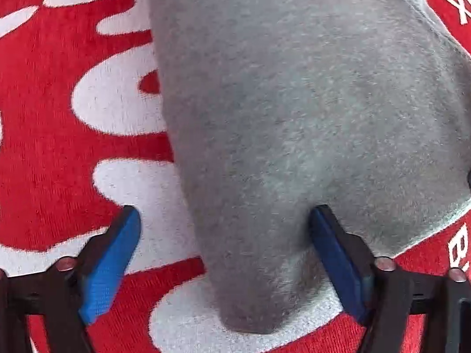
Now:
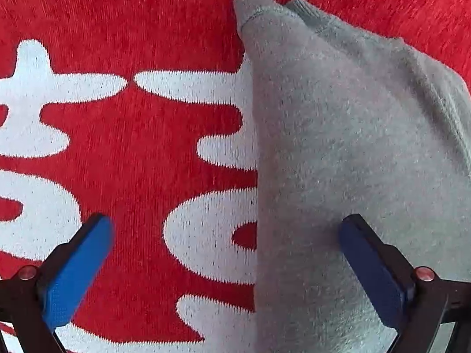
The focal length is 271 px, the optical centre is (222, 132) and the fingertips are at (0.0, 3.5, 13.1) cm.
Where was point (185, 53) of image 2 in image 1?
out of view
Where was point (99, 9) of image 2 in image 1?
out of view
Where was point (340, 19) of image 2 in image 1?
out of view
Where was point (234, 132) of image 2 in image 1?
[130, 8]
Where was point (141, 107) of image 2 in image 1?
[49, 19]
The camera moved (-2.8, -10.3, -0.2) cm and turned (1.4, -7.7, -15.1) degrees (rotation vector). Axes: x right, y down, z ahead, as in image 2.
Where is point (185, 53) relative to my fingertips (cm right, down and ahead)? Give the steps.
Match in image 1: out of view, so can't triangulate
Estimated depth ≈ 20.8 cm
Right of the camera ≈ -3.0 cm
Down from the camera ≈ -6.3 cm
Offset = (right, down, depth) - fingertips = (-3.0, -6.3, 20.8) - (0.0, 3.5, 13.1) = (-3.0, -9.8, 7.7) cm
Between the fingers? no
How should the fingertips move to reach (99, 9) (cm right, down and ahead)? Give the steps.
Match in image 1: out of view, so can't triangulate
Estimated depth ≈ 18.5 cm
Right of the camera ≈ -9.9 cm
Down from the camera ≈ -9.9 cm
Offset = (right, down, depth) - fingertips = (-9.9, -9.9, 18.5) - (0.0, 3.5, 13.1) = (-9.9, -13.4, 5.4) cm
Between the fingers? no
